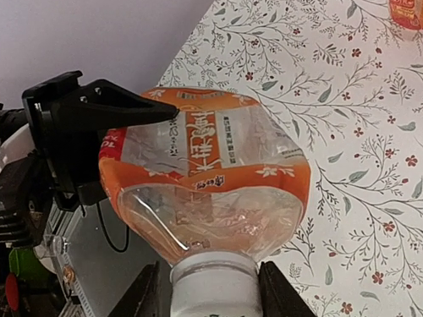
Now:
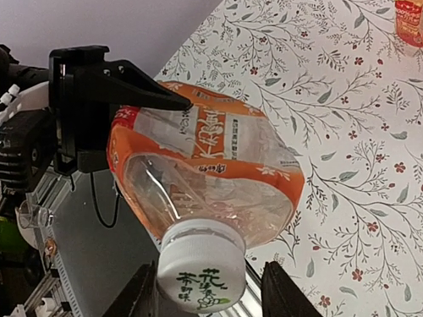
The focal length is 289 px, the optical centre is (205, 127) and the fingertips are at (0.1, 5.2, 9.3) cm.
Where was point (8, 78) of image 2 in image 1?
out of view
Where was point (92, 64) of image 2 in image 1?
[67, 94]
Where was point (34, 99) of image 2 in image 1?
[18, 146]
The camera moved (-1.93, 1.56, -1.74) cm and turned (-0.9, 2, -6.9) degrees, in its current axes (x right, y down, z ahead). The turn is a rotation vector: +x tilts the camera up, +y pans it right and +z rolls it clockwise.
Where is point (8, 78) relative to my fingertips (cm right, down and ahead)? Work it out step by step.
Match in image 1: out of view, so can't triangulate
Depth by eye ~ 20.2 cm
Right of the camera ~ -16.6 cm
Down from the camera ~ -4.2 cm
From the fingertips = (right, down, depth) - fingertips = (-16.6, -4.2, 20.2) - (0.1, 5.2, 9.3) = (-16.7, -9.4, 10.9) cm
Between the fingers? no
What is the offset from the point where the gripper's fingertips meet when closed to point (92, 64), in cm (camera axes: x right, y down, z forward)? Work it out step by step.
Match in image 1: (67, 94)
Lens distortion: too large to triangulate
Depth by eye ~ 19.8 cm
Right of the camera ~ -8.3 cm
Down from the camera ~ -4.7 cm
From the fingertips = (right, down, depth) - fingertips = (-8.3, -4.7, 19.8) - (0.1, 5.2, 9.3) = (-8.4, -9.9, 10.5) cm
Between the fingers? no
